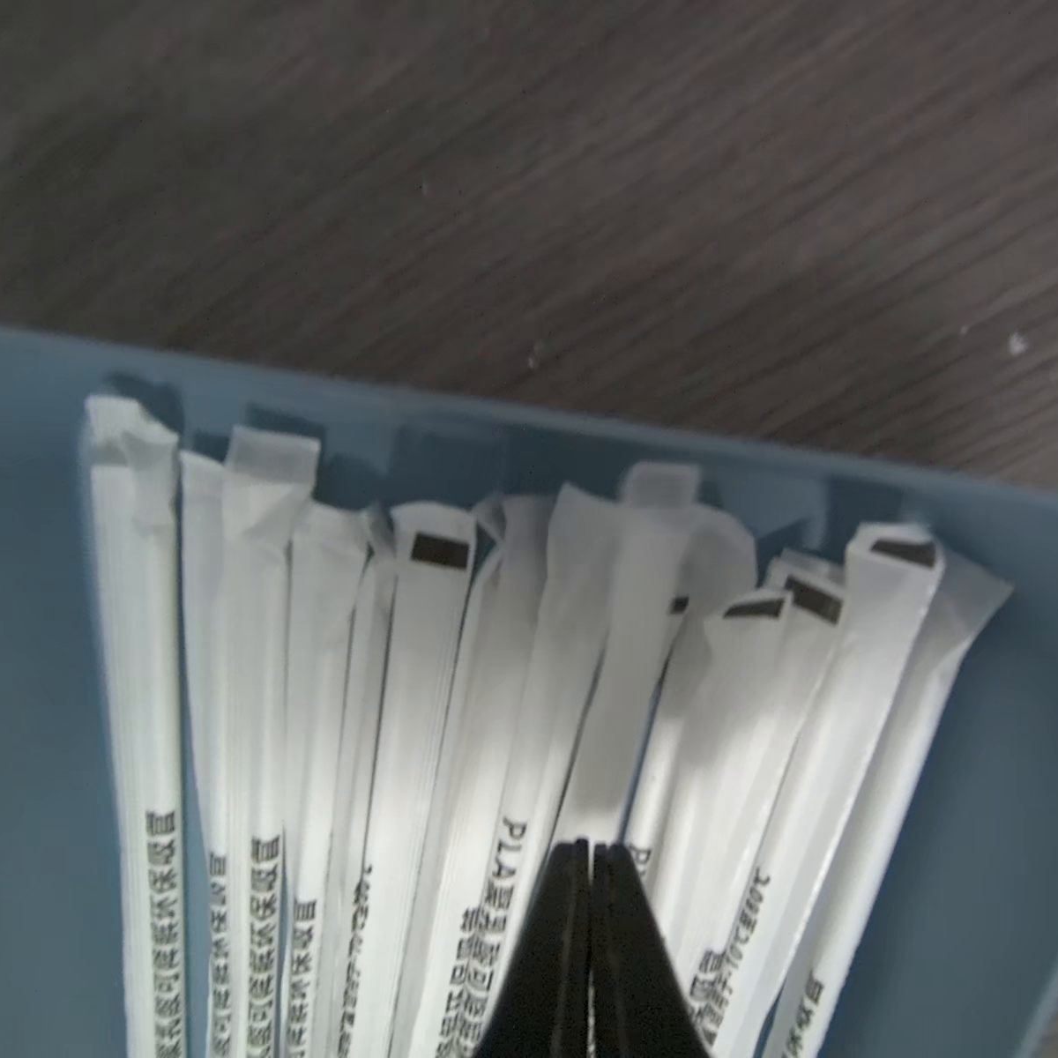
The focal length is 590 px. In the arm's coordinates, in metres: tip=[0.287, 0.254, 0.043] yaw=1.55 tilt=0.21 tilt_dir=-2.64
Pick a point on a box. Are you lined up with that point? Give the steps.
Box: pixel (428, 688)
Going straight down, the gripper lands at: (621, 811)
Error right in the image ≈ -0.035 m
Error up in the image ≈ 0.020 m
Image right, in the arm's axes = (cos(yaw), sin(yaw)) = (cos(1.55), sin(1.55)) = (0.021, 1.000)
Image up, in the arm's axes = (-sin(yaw), cos(yaw)) = (-1.000, 0.021)
Move = error right × image right + error up × image up = -0.035 × (0.021, 1.000) + 0.020 × (-1.000, 0.021) = (-0.021, -0.035) m
New position = tip + move = (0.287, 0.254) + (-0.021, -0.035) = (0.266, 0.219) m
Length of the move = √((-0.021)² + (-0.035)²) = 0.041 m
Lined up (within 0.02 m)? 0.041 ≥ 0.02, so no
